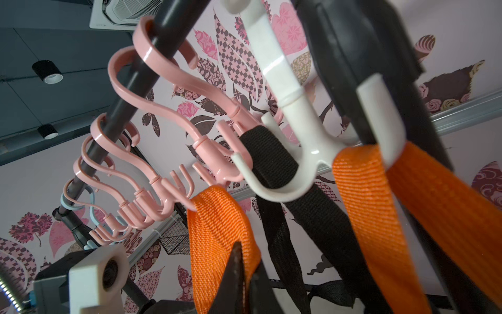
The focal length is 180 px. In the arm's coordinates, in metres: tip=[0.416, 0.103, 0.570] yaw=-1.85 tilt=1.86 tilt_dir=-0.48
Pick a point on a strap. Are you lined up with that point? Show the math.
Strap: at (436, 194)
Where the gripper would land if lowered vertically: (245, 251)
Error right in the picture ≈ 0.087 m
Error up in the picture ≈ -0.017 m (measured parallel to the ground, though from here the point appears above the landing spot)
Picture right, in the arm's axes = (cos(yaw), sin(yaw)) = (cos(-1.85), sin(-1.85)) = (-0.276, -0.961)
Picture up, in the arm's axes = (-sin(yaw), cos(yaw)) = (0.961, -0.276)
Move = error right × picture right + error up × picture up = 0.087 × (-0.276, -0.961) + (-0.017) × (0.961, -0.276) = (-0.040, -0.079) m
Target = tip + move = (0.416, 0.103) + (-0.040, -0.079) = (0.376, 0.024) m
Length of the move = √((-0.040)² + (-0.079)²) = 0.089 m
Lined up (within 0.02 m)? 0.089 ≥ 0.02, so no
